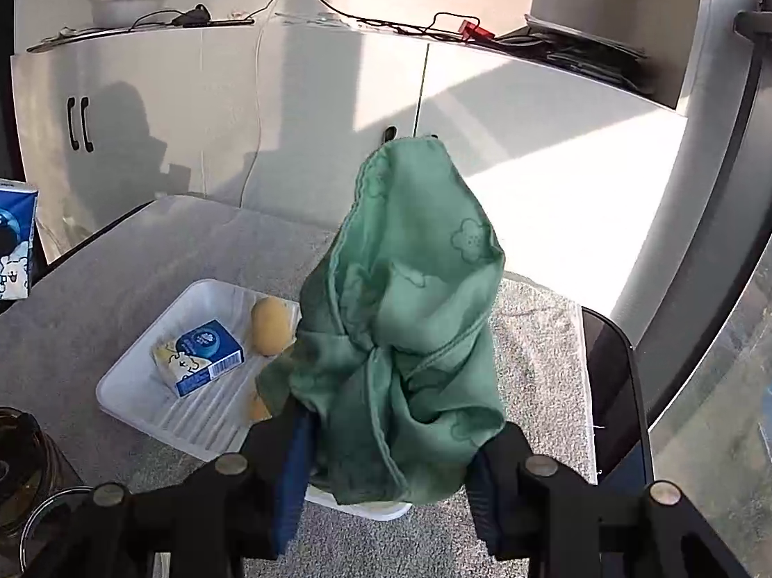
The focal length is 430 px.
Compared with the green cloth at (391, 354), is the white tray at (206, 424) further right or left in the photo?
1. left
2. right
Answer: 1
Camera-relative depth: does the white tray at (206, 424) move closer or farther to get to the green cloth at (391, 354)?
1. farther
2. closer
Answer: 2
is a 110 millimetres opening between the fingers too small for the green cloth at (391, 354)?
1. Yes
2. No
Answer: 2
